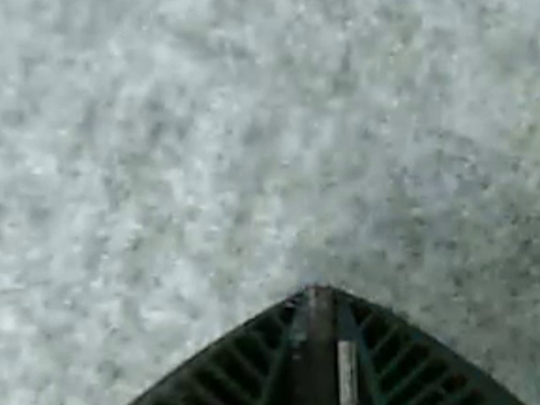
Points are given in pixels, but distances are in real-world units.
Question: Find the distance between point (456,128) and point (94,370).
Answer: approx. 6 cm

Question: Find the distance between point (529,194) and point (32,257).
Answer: approx. 7 cm

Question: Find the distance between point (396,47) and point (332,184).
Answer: approx. 2 cm

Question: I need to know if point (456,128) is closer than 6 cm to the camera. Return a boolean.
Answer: false

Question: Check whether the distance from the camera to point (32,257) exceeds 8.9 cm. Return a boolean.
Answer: true

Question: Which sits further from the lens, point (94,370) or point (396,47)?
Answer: point (94,370)

